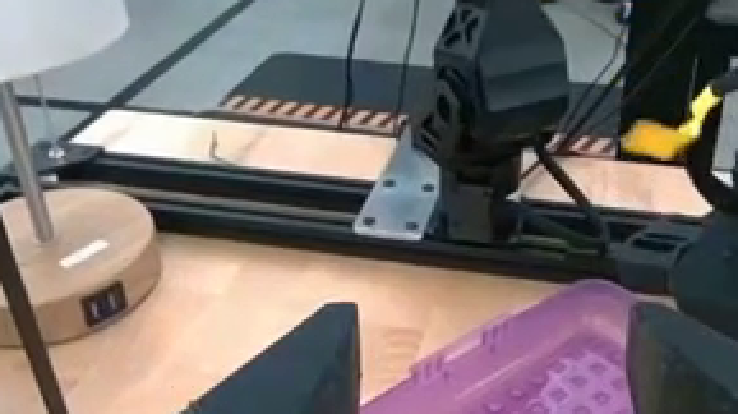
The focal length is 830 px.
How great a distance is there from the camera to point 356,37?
308.8cm

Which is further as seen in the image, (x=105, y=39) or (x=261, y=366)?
(x=105, y=39)

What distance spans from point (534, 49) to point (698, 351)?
441 mm

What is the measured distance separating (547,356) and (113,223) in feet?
1.02

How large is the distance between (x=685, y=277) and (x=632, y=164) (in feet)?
1.37

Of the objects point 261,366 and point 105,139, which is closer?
point 261,366

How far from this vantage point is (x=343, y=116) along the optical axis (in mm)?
2602

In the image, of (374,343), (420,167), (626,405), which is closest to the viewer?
(626,405)

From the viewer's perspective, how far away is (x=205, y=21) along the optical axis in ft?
10.94

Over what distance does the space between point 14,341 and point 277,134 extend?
0.31 meters

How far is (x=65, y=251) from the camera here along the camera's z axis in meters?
0.56

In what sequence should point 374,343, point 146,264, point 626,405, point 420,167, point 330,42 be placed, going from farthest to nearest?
point 330,42 → point 420,167 → point 146,264 → point 374,343 → point 626,405

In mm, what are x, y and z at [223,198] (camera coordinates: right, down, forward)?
(-113, -7, 657)

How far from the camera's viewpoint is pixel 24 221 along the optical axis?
589 millimetres

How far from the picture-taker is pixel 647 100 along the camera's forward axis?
0.92 meters

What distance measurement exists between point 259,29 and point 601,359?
2.96 meters

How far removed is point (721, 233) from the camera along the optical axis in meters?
0.30

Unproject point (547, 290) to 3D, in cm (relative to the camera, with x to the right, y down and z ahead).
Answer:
(12.1, 5.6, 55.3)

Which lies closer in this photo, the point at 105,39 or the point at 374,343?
the point at 105,39

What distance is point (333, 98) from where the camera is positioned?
2.72 meters

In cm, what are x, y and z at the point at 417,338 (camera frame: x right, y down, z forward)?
(3.1, 8.1, 51.5)

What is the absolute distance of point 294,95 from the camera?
275.7 centimetres

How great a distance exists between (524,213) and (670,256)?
227 mm
